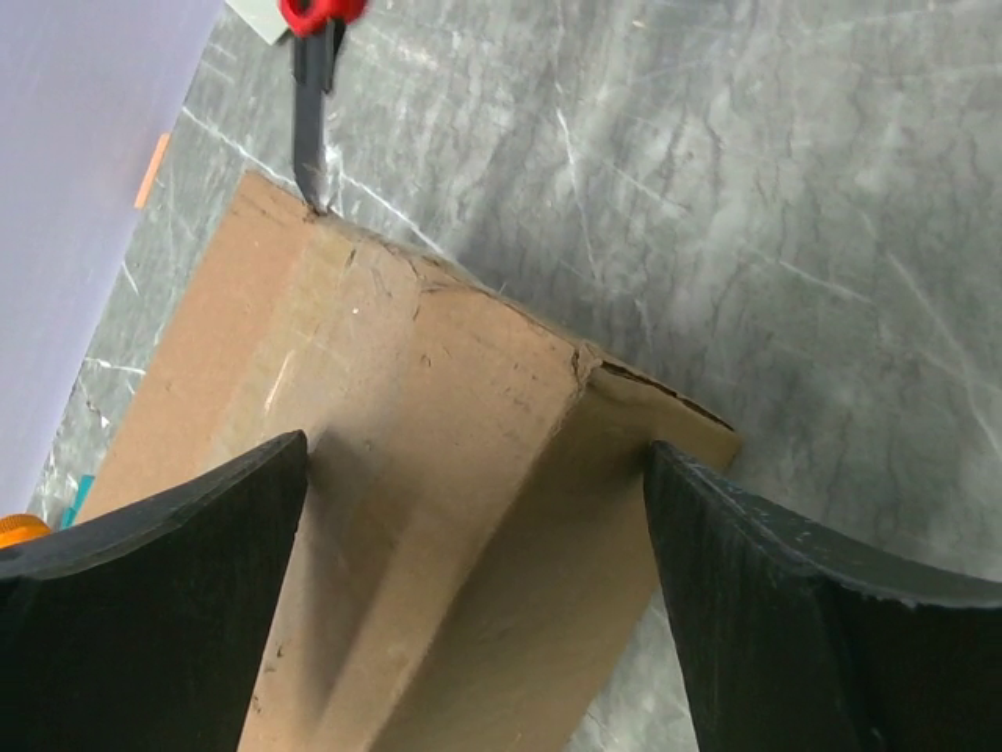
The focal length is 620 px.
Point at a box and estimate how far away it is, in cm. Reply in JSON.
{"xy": [472, 580], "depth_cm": 12.3}
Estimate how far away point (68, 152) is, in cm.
53.2
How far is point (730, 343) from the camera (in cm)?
20.4
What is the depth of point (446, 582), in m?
0.12
